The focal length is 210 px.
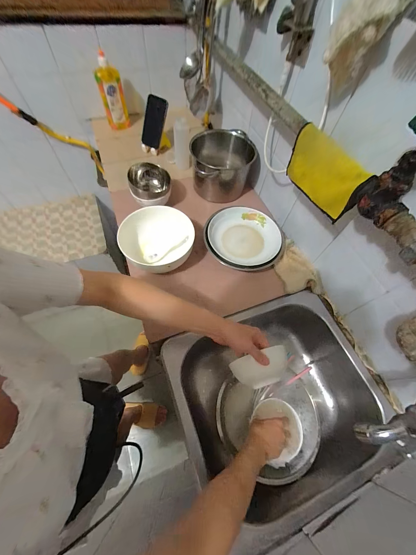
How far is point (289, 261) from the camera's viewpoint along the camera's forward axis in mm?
591

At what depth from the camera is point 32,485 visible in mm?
168

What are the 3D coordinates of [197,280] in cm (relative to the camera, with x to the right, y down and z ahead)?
(-2.8, 0.7, 54.9)

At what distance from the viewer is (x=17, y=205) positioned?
98.9 centimetres

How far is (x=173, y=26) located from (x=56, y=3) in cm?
35.4

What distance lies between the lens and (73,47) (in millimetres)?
643

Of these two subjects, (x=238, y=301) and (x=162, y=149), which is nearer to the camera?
(x=238, y=301)

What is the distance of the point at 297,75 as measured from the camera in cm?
44.9

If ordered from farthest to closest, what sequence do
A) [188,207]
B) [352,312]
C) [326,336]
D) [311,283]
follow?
1. [188,207]
2. [326,336]
3. [311,283]
4. [352,312]

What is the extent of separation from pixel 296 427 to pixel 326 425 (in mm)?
113

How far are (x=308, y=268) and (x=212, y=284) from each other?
0.850ft

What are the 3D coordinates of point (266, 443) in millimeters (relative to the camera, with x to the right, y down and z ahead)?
(110, 310, 402)

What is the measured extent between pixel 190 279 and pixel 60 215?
3.080 feet

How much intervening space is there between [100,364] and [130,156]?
76.3cm

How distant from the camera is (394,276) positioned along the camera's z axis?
0.382m

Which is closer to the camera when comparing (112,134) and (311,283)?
(311,283)

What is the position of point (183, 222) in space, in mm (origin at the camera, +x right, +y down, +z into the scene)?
(-66, -147, 575)

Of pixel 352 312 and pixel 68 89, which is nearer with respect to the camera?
pixel 352 312

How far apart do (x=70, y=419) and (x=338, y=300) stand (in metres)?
0.568

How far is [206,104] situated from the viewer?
713 mm

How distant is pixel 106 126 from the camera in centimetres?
83.4

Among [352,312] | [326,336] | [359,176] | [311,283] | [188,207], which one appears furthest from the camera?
[188,207]

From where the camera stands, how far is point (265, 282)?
0.567 meters
